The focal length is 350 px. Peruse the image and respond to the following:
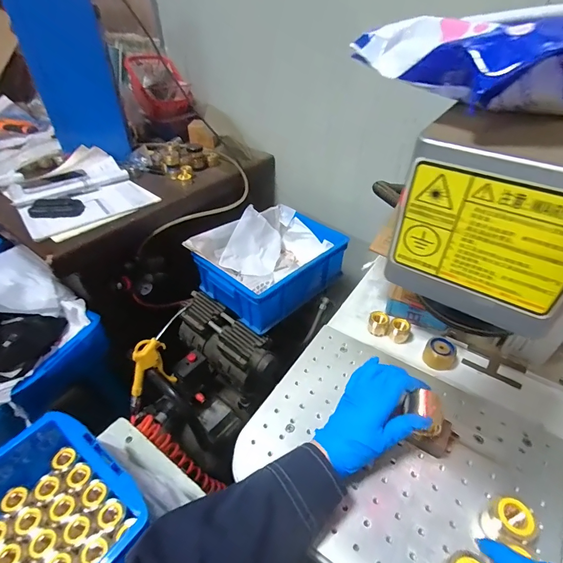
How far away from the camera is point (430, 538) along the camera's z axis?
1.162 ft

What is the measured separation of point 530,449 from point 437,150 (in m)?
0.426

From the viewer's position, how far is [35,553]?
0.456 m

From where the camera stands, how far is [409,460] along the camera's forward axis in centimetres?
41.0

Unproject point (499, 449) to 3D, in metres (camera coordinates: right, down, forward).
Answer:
(0.262, 0.201, 0.420)

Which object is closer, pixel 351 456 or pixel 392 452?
pixel 351 456

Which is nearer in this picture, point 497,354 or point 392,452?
point 392,452

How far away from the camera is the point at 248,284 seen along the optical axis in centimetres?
89.6

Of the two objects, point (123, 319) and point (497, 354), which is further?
point (123, 319)

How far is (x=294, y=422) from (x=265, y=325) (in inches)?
16.30

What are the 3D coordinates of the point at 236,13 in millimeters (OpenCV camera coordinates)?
(-130, -777, 1014)

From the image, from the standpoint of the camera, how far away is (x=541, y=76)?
0.169 metres

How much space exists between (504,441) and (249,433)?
12.27 inches

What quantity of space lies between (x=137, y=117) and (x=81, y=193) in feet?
1.300

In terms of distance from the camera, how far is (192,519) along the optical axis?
330 mm

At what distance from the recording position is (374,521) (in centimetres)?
36.4

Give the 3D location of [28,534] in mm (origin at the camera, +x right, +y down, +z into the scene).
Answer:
(-341, 341, 473)

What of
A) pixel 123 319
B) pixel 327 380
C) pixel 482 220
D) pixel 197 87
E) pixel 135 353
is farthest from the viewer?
pixel 197 87

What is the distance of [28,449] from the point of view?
0.546m

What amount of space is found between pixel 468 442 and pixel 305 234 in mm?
704

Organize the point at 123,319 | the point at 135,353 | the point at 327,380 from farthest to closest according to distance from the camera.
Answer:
the point at 123,319 → the point at 135,353 → the point at 327,380

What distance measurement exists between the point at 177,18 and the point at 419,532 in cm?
128.9

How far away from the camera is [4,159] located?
36.11 inches
